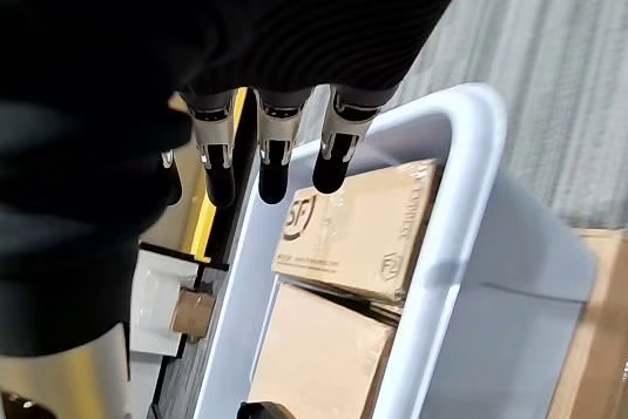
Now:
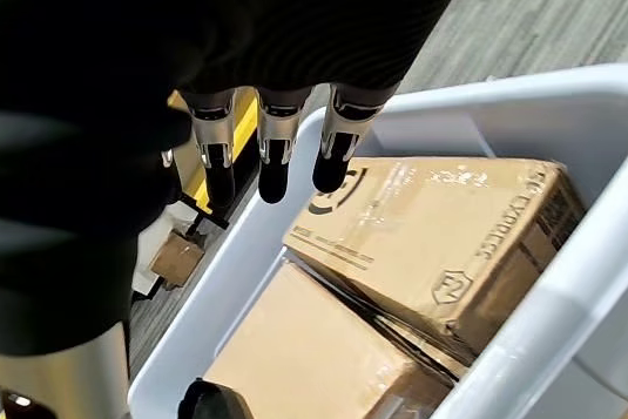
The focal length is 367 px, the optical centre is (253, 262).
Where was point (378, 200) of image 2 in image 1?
[329, 217]
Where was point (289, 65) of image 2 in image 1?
on the gripper
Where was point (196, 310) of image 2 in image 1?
[223, 347]
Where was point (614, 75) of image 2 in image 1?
[432, 102]
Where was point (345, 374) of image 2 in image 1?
[350, 356]
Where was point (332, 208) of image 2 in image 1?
[300, 232]
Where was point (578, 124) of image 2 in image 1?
[426, 136]
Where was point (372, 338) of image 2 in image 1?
[359, 321]
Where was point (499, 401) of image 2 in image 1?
[423, 331]
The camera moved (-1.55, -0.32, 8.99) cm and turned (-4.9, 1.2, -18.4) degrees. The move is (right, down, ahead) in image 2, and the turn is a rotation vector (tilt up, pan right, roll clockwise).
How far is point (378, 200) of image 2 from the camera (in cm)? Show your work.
Match in image 1: (329, 217)
Lens distortion: small
Without the rotation = (329, 217) rotated by (4.9, -1.2, 18.4) degrees = (337, 211)
Disparity in x = 337 - 378 = -41 px
Pixels from centre = 337 - 253 = 84 px
Depth = (focal length × move right - pixels from centre × move ahead) / disparity = (367 × (-1.55) - 84 × 8.99) / (-41) = (-568.85 - 755.16) / (-41) = -1324.01 / (-41) = 32.3 cm
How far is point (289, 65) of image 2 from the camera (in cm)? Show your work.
Match in image 1: it moves with the camera, so can't triangulate
Depth by eye ≈ 8.2 cm
